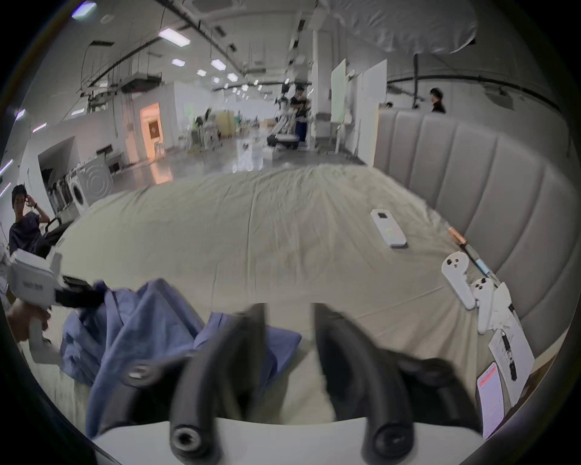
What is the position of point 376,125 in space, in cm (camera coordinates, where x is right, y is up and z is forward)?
(44.8, 56.1, 71.0)

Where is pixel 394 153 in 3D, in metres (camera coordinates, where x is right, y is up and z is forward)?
(0.466, 0.357, 0.629)

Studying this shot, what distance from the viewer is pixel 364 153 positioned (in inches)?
104.53

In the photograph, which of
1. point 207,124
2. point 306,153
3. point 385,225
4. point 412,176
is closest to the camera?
point 385,225

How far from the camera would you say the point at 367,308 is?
23.5 centimetres

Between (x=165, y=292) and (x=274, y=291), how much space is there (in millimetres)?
186

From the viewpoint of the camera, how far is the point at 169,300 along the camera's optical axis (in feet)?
0.714

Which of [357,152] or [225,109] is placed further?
[225,109]

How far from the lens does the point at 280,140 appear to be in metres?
3.366

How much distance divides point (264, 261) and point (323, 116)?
372.2cm

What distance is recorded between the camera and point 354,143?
3.021 meters

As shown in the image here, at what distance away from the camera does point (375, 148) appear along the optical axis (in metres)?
0.772

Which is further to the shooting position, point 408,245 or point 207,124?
point 207,124

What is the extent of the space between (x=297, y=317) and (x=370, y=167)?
2.936 feet

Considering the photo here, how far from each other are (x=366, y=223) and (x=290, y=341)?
0.339 metres

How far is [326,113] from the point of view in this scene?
2.958 metres

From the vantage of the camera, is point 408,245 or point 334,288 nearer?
point 334,288

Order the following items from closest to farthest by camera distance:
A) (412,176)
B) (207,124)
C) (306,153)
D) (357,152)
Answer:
(412,176) → (357,152) → (306,153) → (207,124)

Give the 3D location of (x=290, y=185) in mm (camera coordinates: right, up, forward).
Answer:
(-2, 171, 611)

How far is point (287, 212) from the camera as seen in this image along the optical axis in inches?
18.19

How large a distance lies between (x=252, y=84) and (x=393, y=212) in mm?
7184

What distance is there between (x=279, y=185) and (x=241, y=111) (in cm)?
660.5

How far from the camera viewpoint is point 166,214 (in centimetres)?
46.8
